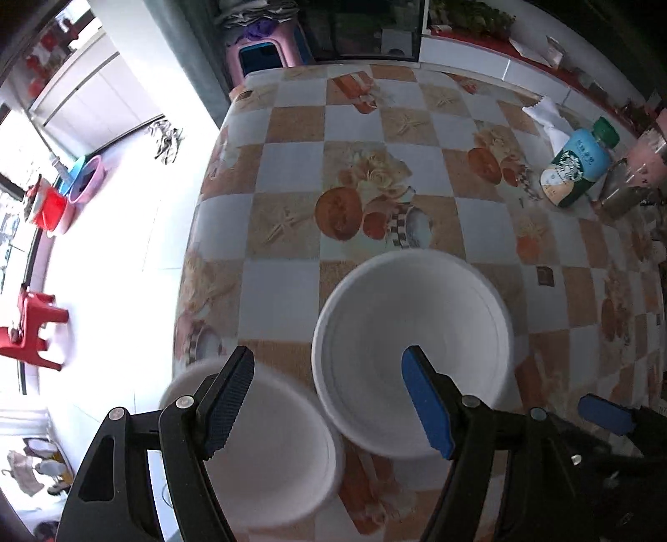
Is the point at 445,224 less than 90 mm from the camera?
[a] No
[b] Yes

a

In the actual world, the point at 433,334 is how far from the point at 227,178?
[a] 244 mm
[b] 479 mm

a

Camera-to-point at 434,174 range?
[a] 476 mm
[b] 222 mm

b

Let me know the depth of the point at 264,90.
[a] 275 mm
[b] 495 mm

a

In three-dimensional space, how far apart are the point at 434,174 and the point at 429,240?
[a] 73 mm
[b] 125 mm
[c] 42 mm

a

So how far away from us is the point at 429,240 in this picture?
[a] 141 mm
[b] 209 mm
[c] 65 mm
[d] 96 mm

b

